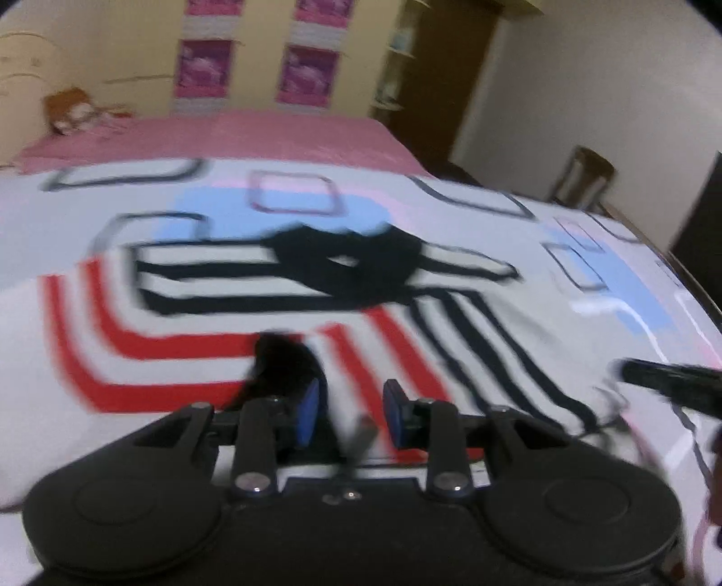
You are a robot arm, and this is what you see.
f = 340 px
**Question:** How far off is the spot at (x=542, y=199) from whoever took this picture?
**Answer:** The distance from the camera to the spot at (x=542, y=199) is 2301 mm.

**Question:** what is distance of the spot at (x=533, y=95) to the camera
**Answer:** The spot at (x=533, y=95) has a depth from the camera of 2180 mm.

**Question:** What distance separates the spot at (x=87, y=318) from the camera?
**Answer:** The distance from the camera to the spot at (x=87, y=318) is 181 mm.

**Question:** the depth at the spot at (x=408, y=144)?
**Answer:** The camera is separated from the spot at (x=408, y=144) by 2983 mm.

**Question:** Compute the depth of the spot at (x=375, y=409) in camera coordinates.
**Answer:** The range from the camera to the spot at (x=375, y=409) is 196 mm.

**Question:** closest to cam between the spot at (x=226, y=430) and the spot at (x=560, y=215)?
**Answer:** Weighing the spot at (x=226, y=430) against the spot at (x=560, y=215) for camera distance, the nearer is the spot at (x=226, y=430).

